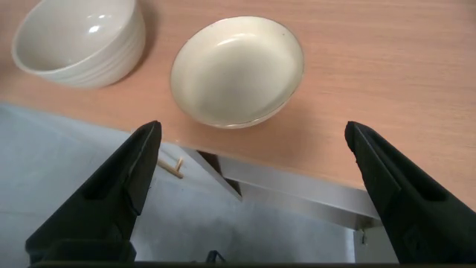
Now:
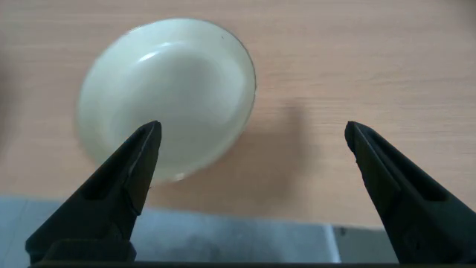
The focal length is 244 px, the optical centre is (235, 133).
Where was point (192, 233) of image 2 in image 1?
[218, 216]
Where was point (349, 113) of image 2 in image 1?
[375, 104]
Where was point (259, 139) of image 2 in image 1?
[298, 113]
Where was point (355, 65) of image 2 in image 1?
[388, 68]
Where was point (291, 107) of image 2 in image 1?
[328, 93]
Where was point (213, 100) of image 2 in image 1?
[266, 80]
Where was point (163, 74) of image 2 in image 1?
[232, 56]
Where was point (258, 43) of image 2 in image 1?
[310, 42]
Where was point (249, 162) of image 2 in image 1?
[287, 128]
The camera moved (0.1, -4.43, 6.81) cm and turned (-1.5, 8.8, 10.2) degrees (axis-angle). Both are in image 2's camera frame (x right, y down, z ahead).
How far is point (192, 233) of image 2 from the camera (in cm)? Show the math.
In image 1: (218, 216)
Lens distortion: small
Without the rotation = (218, 216) rotated by (1.5, -8.8, -10.2) degrees = (195, 215)
Disparity in y = 215 - 233 = -18 px
Pixels from centre = 215 - 133 = 82 px
Depth = (focal length * move down - pixels from centre * move ahead) / disparity = (244 * (-4.43) - 82 * 6.81) / (-18) = (-1080.92 - 558.42) / (-18) = -1639.34 / (-18) = 91.1 cm
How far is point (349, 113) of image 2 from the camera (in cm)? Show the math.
In image 1: (375, 104)
Lens distortion: small
Without the rotation = (375, 104) rotated by (1.5, -8.8, -10.2) degrees = (322, 80)
Disparity in y = 80 - 113 = -33 px
Pixels from centre = 80 - 133 = -53 px
Depth = (focal length * move down - pixels from centre * move ahead) / disparity = (244 * (-4.43) - (-53) * 6.81) / (-33) = (-1080.92 - (-360.93)) / (-33) = -719.99 / (-33) = 21.8 cm
